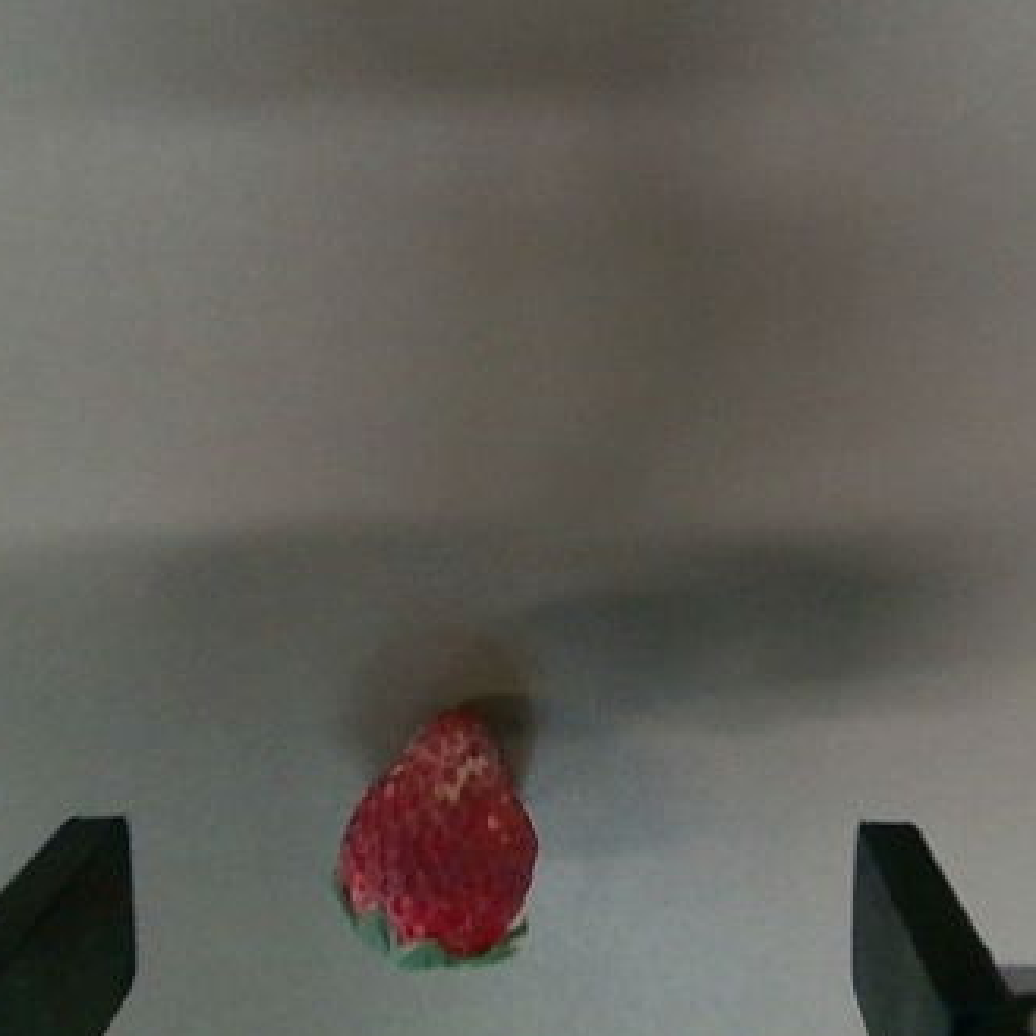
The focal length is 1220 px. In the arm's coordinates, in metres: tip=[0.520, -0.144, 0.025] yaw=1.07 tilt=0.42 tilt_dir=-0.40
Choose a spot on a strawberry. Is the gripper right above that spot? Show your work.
Strawberry: at (442, 836)
Where the gripper would land: (497, 688)
Offset right in the picture ≈ -0.008 m
Offset up in the picture ≈ -0.009 m
Picture right, in the arm's axes = (cos(yaw), sin(yaw)) = (cos(1.07), sin(1.07)) = (0.480, 0.877)
Picture up, in the arm's axes = (-sin(yaw), cos(yaw)) = (-0.877, 0.480)
Move = offset right × picture right + offset up × picture up = -0.008 × (0.480, 0.877) + (-0.009) × (-0.877, 0.480) = (0.004, -0.011) m
New position = tip + move = (0.520, -0.144) + (0.004, -0.011) = (0.524, -0.155) m
Length of the move = √(0.004² + (-0.011)²) = 0.012 m
Lined up (within 0.02 m)? 0.012 < 0.02, so yes
